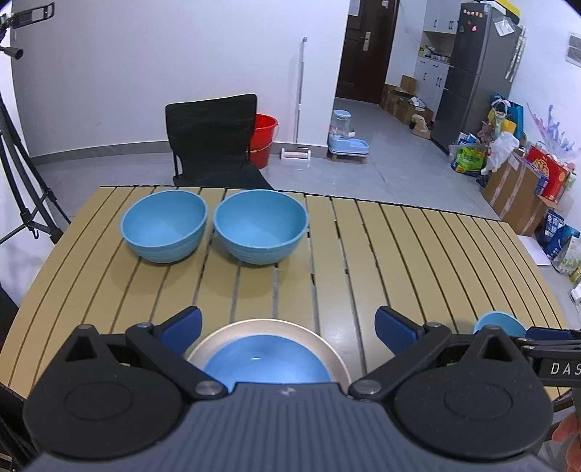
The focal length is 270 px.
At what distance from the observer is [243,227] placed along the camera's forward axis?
18.77 inches

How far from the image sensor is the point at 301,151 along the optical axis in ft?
5.90

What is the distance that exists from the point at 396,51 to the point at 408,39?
0.30 meters

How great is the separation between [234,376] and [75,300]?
300 mm

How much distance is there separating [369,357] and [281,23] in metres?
1.72

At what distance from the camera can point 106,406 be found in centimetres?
4.3

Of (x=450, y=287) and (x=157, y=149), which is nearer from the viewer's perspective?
(x=450, y=287)

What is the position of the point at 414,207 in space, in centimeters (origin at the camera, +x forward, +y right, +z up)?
(63.2, 31.1, 9.1)

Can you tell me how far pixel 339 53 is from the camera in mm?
1363

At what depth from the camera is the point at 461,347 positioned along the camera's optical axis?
0.265 ft

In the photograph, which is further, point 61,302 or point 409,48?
point 409,48

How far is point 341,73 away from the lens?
3299mm

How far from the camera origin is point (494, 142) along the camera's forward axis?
1.54 metres

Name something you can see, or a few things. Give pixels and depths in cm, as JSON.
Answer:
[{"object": "slatted desk", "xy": [363, 262], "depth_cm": 46.9}, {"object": "cream plate", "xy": [203, 348], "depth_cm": 29.7}, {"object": "black chair", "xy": [214, 141], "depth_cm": 96.8}, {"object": "blue plate", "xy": [266, 359], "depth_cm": 30.2}, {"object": "red bucket", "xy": [264, 141], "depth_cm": 152.9}]

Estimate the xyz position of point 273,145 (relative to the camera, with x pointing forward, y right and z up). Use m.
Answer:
(1.784, -0.119, 0.674)

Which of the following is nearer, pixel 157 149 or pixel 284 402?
pixel 284 402

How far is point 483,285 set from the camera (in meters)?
0.45

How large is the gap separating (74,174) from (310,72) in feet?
6.06
